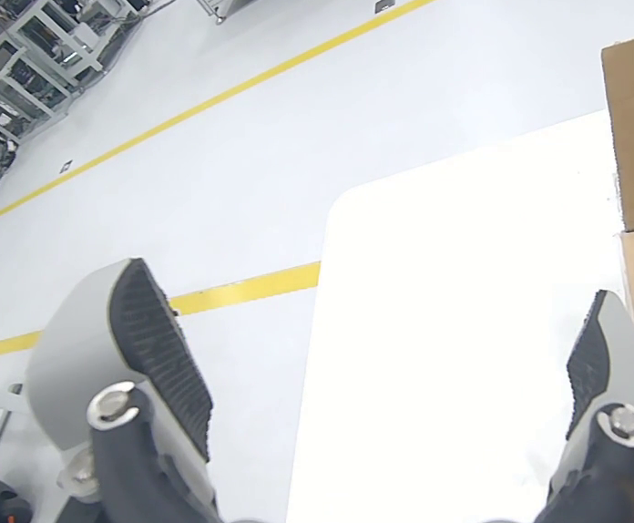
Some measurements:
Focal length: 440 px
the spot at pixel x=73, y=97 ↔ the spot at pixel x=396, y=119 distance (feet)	13
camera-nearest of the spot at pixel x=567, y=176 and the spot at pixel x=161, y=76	spot at pixel x=567, y=176
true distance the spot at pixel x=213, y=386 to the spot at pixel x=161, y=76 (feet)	9
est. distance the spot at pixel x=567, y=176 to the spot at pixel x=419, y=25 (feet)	6
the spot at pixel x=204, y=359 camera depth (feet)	5
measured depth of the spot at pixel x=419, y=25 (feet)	6
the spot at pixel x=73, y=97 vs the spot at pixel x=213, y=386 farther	spot at pixel x=73, y=97
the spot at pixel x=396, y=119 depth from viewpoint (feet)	6
